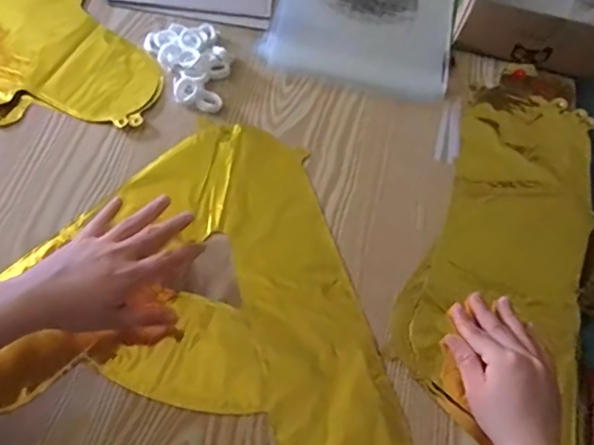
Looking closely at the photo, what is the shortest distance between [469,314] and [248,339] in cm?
19.9

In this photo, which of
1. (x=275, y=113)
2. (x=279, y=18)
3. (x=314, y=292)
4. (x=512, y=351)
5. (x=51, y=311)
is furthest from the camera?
(x=279, y=18)

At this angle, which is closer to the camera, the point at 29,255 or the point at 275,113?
the point at 29,255

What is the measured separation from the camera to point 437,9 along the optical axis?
65.3cm

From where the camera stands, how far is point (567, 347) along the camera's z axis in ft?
1.575

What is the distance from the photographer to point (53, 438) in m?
0.390

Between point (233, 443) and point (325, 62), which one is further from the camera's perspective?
point (325, 62)

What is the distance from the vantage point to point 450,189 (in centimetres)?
53.9

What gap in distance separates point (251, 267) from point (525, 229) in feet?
0.921

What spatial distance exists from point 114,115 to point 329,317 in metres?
0.304

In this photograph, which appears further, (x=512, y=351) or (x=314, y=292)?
(x=314, y=292)

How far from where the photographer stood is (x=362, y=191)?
532 millimetres

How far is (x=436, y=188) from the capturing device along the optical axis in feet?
1.766

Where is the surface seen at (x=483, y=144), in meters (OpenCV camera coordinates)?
(0.202, -0.084, 0.583)

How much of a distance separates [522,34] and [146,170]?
0.444 m

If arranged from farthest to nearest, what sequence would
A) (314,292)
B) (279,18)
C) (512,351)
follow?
(279,18), (314,292), (512,351)

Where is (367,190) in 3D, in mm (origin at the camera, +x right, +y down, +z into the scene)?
(71, -32, 532)

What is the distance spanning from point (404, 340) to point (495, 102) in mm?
314

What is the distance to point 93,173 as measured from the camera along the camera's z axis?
50.6 centimetres

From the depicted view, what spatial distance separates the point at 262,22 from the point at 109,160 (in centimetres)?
25.3

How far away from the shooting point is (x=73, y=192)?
0.493 metres

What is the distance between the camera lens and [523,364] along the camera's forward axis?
1.362 feet

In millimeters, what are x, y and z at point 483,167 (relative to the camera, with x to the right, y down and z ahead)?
(199, -58, 569)
